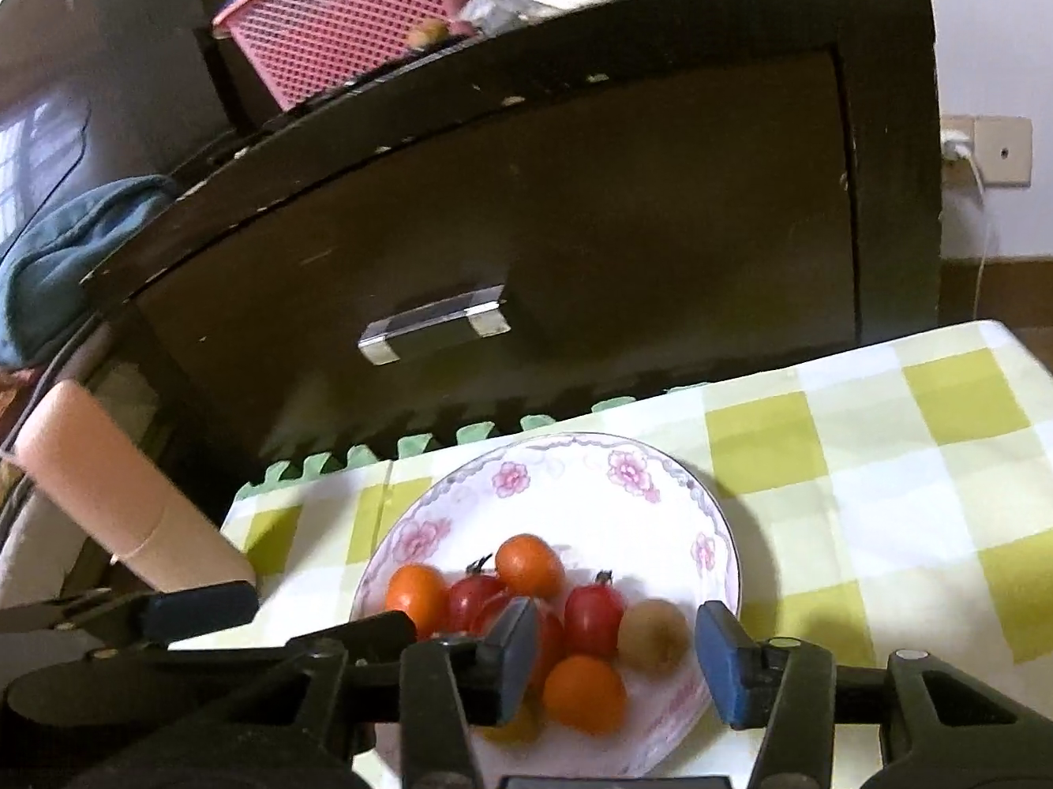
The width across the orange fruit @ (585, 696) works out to 31 millimetres.
